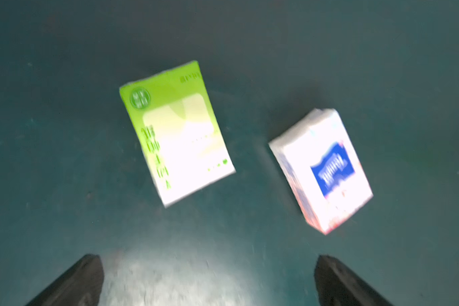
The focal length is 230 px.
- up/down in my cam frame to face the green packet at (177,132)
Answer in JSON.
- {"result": "up"}
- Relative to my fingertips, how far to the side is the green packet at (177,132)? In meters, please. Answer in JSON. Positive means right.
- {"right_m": -0.021}
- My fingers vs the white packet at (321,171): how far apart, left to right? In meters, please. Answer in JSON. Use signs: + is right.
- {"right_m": 0.081}
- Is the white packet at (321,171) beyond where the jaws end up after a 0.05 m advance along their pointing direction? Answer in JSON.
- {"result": true}
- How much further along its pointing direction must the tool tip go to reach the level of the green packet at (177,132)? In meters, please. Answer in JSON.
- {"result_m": 0.065}
